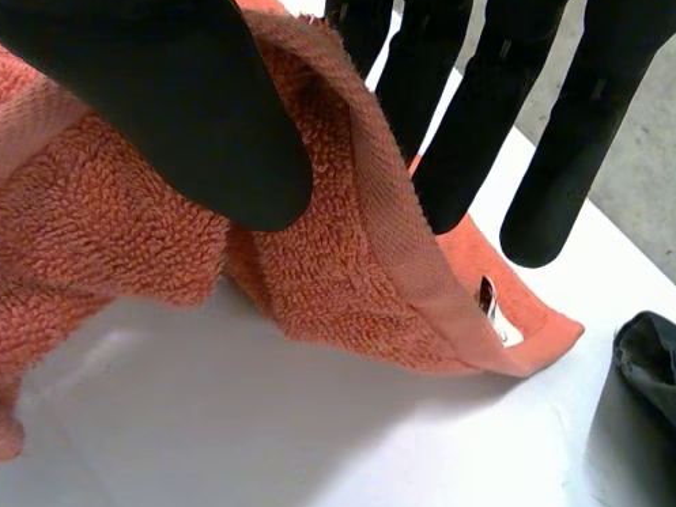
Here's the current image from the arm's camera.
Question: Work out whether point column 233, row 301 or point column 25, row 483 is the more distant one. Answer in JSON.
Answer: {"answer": "point column 233, row 301"}

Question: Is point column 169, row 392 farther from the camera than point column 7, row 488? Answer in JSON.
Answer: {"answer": true}

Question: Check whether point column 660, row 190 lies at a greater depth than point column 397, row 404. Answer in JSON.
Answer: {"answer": true}

